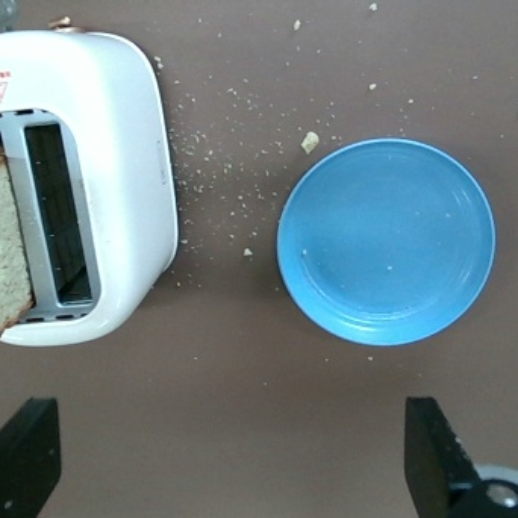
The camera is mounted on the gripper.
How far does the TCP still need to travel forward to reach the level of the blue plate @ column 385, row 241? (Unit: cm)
about 39.0 centimetres
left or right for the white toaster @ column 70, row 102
left
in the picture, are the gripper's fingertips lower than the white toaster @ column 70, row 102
yes
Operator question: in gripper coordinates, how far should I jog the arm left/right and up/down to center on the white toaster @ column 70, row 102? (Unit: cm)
12.1 centimetres left, 9.9 centimetres up
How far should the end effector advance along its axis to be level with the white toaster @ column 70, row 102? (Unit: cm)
about 22.7 centimetres
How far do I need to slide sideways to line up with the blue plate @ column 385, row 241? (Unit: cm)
11.7 centimetres right
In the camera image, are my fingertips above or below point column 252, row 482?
above
